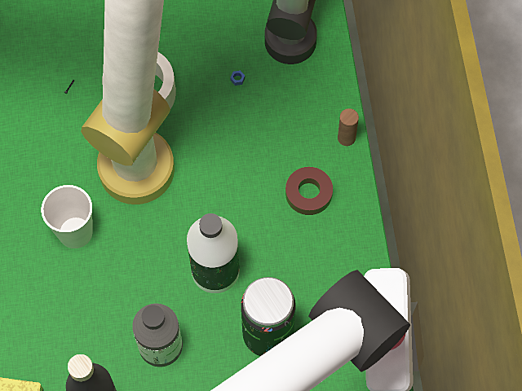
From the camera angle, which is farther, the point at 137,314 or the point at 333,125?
the point at 333,125

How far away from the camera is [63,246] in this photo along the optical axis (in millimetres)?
1997

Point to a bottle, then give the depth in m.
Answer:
(214, 253), 1.838 m

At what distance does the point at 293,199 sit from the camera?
6.568 ft

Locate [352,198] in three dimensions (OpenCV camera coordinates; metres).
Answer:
(0.135, 0.004, 2.023)

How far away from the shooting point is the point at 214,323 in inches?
76.81

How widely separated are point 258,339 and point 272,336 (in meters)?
0.027

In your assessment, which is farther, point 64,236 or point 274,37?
point 274,37

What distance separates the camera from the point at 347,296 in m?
1.507

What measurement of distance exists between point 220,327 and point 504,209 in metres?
0.456

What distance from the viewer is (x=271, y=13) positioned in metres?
2.011

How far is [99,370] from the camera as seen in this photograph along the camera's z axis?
5.758 ft

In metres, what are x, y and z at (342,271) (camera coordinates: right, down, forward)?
(0.117, 0.110, 1.980)

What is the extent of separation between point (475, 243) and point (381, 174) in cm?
84.3

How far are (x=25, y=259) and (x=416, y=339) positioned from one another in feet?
1.933

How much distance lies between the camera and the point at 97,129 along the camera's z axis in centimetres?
183.1

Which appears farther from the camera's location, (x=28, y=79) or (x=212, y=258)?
(x=28, y=79)

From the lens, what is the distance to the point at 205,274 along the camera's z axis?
189.6cm
